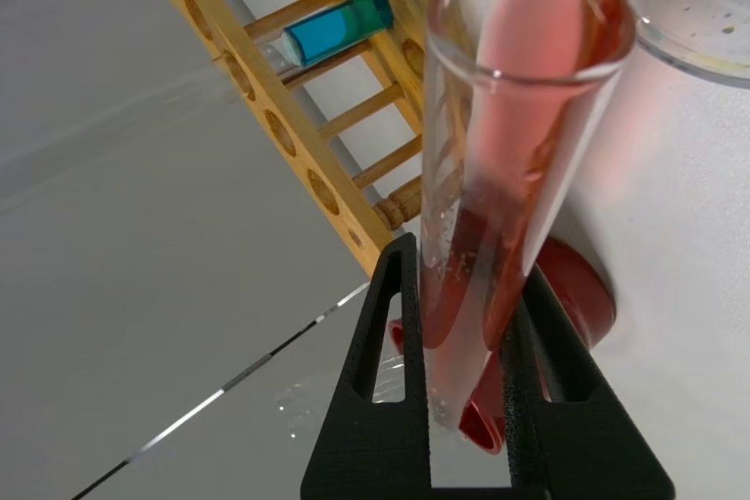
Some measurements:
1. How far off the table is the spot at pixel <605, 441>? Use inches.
4.3
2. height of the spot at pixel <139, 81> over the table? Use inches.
4.1
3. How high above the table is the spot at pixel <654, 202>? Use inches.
0.0
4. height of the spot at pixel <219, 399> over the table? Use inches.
7.9
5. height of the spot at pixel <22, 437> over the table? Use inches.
12.6
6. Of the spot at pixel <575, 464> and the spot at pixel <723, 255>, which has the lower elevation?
spot at pixel <723, 255>
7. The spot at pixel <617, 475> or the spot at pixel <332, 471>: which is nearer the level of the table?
spot at pixel <617, 475>
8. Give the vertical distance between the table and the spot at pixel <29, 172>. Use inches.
8.2
